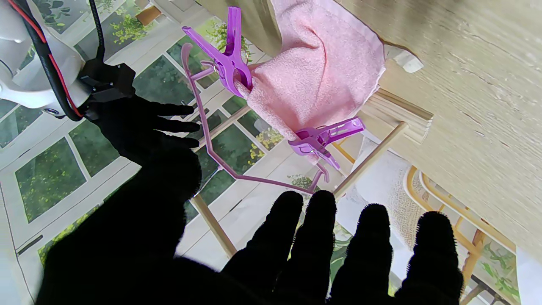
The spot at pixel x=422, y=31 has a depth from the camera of 0.245m.
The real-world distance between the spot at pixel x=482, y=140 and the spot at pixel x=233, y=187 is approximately 0.516m.
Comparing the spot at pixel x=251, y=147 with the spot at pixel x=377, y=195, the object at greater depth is the spot at pixel x=251, y=147.
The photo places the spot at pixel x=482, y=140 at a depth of 0.286m.
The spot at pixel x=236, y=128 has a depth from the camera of 0.662m.
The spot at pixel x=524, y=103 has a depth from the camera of 0.218m.
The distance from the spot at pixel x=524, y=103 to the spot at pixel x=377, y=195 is 0.358m.
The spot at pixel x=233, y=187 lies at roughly 0.625m from the camera.
